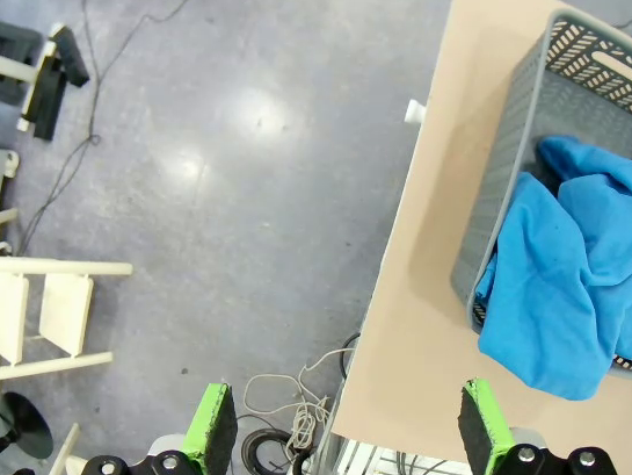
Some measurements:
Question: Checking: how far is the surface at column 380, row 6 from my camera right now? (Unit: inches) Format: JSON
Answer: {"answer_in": 48.9}

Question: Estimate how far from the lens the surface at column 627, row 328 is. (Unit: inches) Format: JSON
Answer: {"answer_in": 12.0}

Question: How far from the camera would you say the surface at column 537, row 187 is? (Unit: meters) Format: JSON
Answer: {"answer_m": 0.322}

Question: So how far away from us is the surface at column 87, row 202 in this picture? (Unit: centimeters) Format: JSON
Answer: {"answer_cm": 142.0}

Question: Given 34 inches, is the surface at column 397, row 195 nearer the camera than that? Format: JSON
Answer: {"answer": false}

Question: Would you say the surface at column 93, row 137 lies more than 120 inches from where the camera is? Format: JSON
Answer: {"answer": false}

